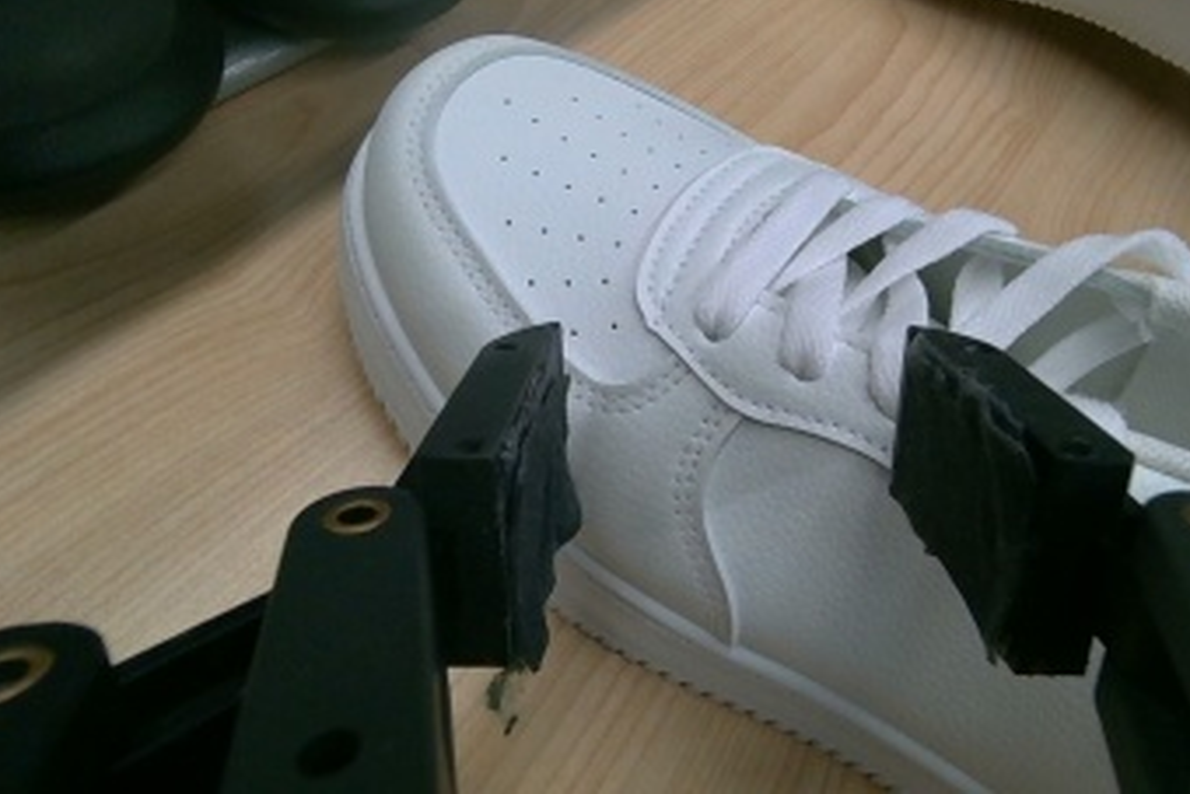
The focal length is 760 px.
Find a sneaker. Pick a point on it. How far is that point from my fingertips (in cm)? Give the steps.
Where the fingertips would meet: pixel (726, 387), depth ~ 11.2 cm
Sneaker: pixel (558, 197), depth ~ 14.2 cm
Forward = object depth - fingertip depth = 14.2 - 11.2 = 3.0 cm
Right of the fingertips ~ -2.9 cm
Down from the fingertips ~ -3.5 cm
Total distance = sqrt(forward**2 + right**2 + down**2) = sqrt(3.0**2 + (-2.9)**2 + (-3.5)**2) = 5.4 cm
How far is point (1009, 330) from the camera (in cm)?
10.9
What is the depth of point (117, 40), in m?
0.160
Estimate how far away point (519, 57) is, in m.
0.164
